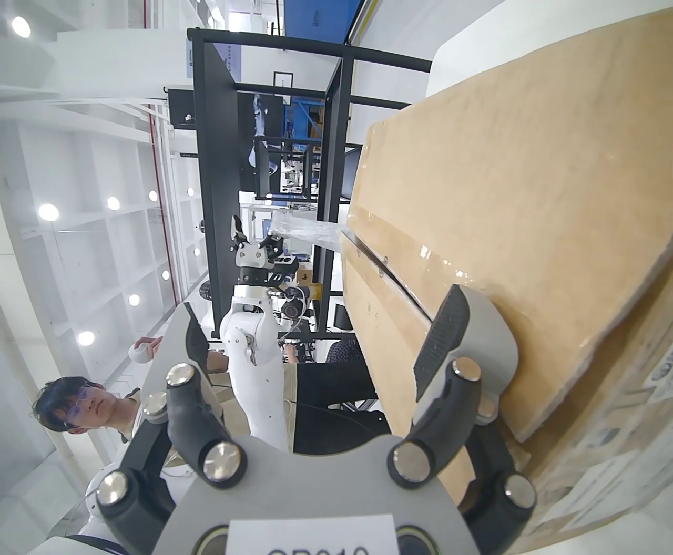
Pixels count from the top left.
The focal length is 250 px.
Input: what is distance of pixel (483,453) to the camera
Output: 73 millimeters
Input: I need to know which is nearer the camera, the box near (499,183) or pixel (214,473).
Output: pixel (214,473)
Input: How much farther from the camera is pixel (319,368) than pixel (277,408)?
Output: 369 millimeters
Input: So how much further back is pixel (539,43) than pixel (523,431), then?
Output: 151 millimeters
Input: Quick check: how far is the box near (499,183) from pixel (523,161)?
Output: 13 millimeters
